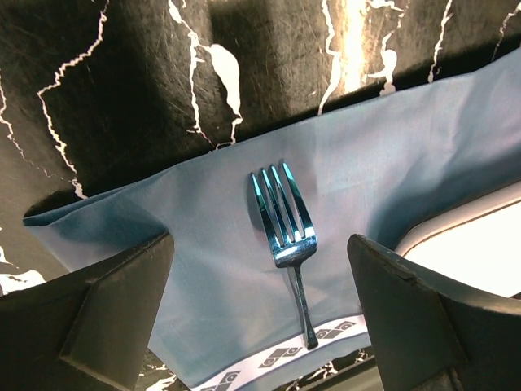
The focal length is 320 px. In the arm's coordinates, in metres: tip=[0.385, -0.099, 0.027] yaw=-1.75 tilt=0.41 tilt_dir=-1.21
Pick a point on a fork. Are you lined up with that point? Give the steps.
Fork: at (297, 248)
Going straight down, the gripper lands at: (247, 219)
Error right in the image ≈ 0.019 m
Error up in the image ≈ -0.007 m
Image right, in the arm's axes = (cos(yaw), sin(yaw)) = (cos(-1.75), sin(-1.75)) = (-0.178, -0.984)
Image up, in the arm's axes = (-sin(yaw), cos(yaw)) = (0.984, -0.178)
Move = error right × image right + error up × image up = 0.019 × (-0.178, -0.984) + (-0.007) × (0.984, -0.178) = (-0.010, -0.017) m
Goal = tip + move = (0.385, -0.099) + (-0.010, -0.017) = (0.375, -0.116) m
Distance to move = √((-0.010)² + (-0.017)²) = 0.01972 m
Lined up (within 0.02 m)? 0.01972 < 0.02, so yes
